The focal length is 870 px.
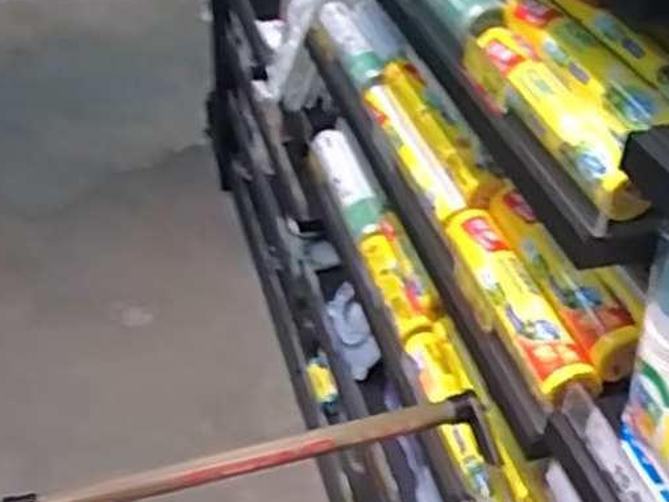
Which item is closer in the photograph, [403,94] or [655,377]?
[655,377]

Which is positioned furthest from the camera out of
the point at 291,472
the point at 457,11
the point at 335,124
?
the point at 291,472

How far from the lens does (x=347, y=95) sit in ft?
4.111

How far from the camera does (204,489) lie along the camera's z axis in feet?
5.743

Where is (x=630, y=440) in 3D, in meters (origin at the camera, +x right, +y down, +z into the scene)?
(0.243, 0.155, 0.707)

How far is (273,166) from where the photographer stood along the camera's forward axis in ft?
6.724

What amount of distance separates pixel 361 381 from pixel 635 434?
0.802 metres

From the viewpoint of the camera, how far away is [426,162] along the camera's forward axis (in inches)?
39.32

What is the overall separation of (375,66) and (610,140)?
2.042 ft

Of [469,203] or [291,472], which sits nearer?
[469,203]

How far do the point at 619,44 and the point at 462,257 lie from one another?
0.303m

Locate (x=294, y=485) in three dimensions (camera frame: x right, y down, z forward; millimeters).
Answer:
(-79, 468, 1741)

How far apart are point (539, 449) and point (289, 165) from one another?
3.920 feet

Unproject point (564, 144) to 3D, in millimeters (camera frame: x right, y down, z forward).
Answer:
(180, -84, 676)

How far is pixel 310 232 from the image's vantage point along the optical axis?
5.773 ft

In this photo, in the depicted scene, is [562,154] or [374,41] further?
[374,41]

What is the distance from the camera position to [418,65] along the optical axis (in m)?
1.067

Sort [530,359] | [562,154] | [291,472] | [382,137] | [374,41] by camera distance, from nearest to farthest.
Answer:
[562,154], [530,359], [382,137], [374,41], [291,472]

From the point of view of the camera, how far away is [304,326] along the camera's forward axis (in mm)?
1916

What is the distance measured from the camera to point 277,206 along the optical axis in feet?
6.796

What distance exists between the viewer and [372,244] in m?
1.287

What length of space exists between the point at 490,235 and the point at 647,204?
274mm

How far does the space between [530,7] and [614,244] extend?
10.24 inches
